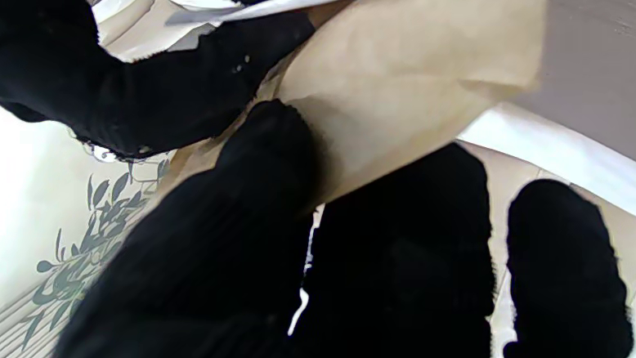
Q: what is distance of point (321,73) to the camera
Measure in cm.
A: around 11.7 cm
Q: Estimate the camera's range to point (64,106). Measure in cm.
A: around 10.9 cm
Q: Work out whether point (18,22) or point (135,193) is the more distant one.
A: point (135,193)
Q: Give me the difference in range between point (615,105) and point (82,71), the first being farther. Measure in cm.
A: around 30.6 cm
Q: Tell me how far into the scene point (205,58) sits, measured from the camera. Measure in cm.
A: around 11.5 cm
